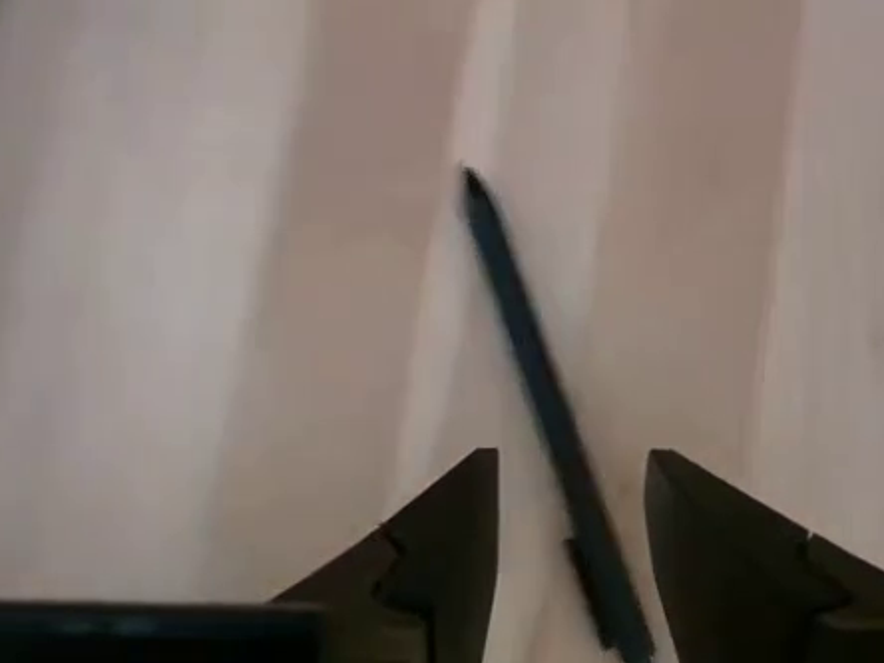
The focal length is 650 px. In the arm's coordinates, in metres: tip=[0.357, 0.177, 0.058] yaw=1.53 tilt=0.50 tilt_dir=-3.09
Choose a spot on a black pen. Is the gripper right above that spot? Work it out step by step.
Black pen: pixel (546, 407)
Where the gripper would land: (567, 473)
Error right in the picture ≈ -0.005 m
Error up in the picture ≈ 0.018 m
Picture right, in the arm's axes = (cos(yaw), sin(yaw)) = (cos(1.53), sin(1.53)) = (0.041, 0.999)
Picture up, in the arm's axes = (-sin(yaw), cos(yaw)) = (-0.999, 0.041)
Move = error right × picture right + error up × picture up = -0.005 × (0.041, 0.999) + 0.018 × (-0.999, 0.041) = (-0.018, -0.004) m
New position = tip + move = (0.357, 0.177) + (-0.018, -0.004) = (0.339, 0.173) m
Distance to move = √((-0.018)² + (-0.004)²) = 0.018 m
Lined up (within 0.02 m)? 0.018 < 0.02, so yes
